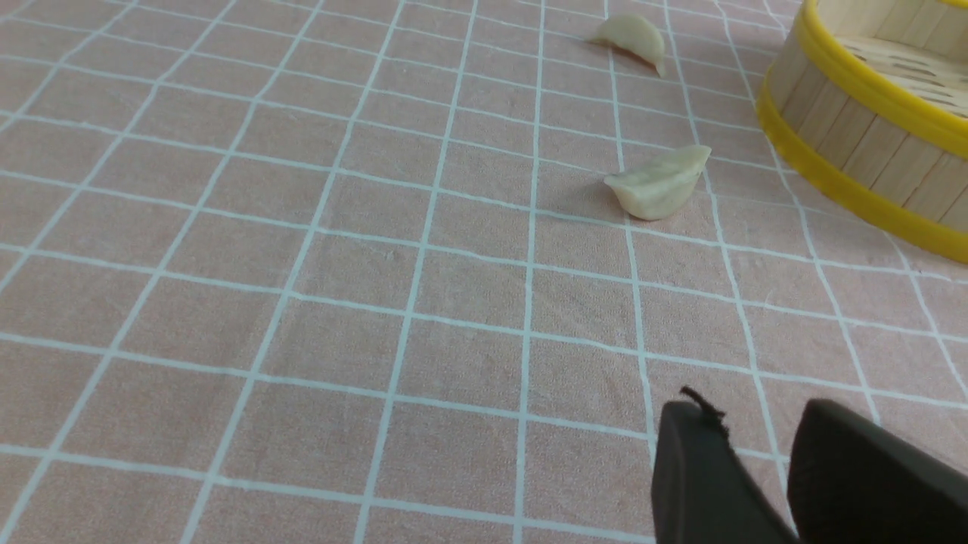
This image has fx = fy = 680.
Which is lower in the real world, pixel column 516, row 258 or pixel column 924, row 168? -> pixel column 516, row 258
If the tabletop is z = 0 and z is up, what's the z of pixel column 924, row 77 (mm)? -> 26
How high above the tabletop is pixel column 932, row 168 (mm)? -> 41
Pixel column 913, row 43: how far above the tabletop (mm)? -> 30
